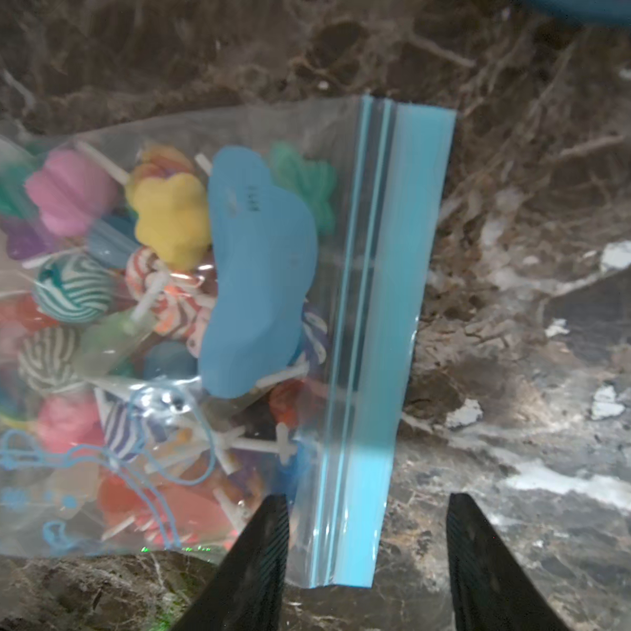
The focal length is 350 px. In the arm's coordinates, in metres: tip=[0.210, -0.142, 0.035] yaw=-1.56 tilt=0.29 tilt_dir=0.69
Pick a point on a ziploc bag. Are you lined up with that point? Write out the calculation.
Ziploc bag: at (165, 281)
Going straight down, the gripper lands at: (379, 456)
Error right in the image ≈ -0.059 m
Error up in the image ≈ 0.057 m
Image right, in the arm's axes = (cos(yaw), sin(yaw)) = (cos(-1.56), sin(-1.56)) = (0.011, -1.000)
Image up, in the arm's axes = (-sin(yaw), cos(yaw)) = (1.000, 0.011)
Move = error right × image right + error up × image up = -0.059 × (0.011, -1.000) + 0.057 × (1.000, 0.011) = (0.056, 0.060) m
Target = tip + move = (0.210, -0.142) + (0.056, 0.060) = (0.266, -0.082) m
Distance to move = √(0.056² + 0.060²) = 0.082 m
Lined up (within 0.02 m)? 0.082 ≥ 0.02, so no
